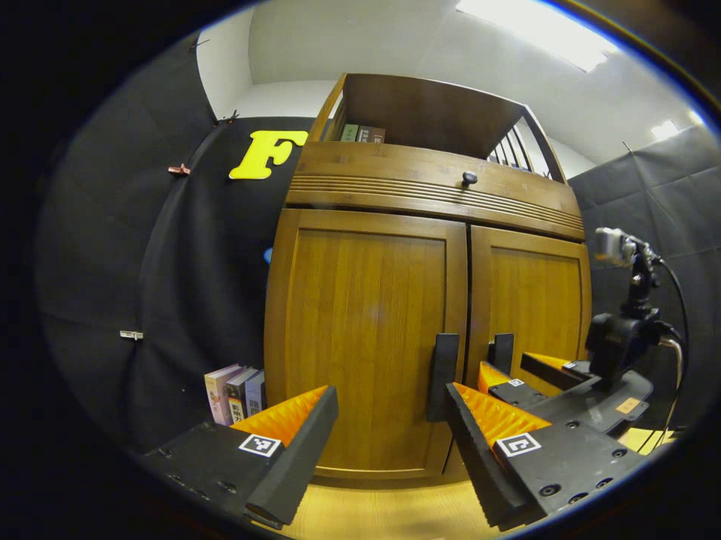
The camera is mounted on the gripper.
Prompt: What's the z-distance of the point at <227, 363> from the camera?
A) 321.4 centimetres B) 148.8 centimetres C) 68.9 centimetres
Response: C)

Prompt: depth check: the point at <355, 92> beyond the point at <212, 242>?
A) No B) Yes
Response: A)

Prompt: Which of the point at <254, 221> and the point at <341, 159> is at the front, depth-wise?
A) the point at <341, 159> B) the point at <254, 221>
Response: A)

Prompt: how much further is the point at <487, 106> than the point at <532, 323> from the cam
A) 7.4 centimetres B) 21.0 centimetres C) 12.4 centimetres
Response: B)

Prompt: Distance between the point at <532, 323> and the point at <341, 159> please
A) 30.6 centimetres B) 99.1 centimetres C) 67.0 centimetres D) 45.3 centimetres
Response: D)

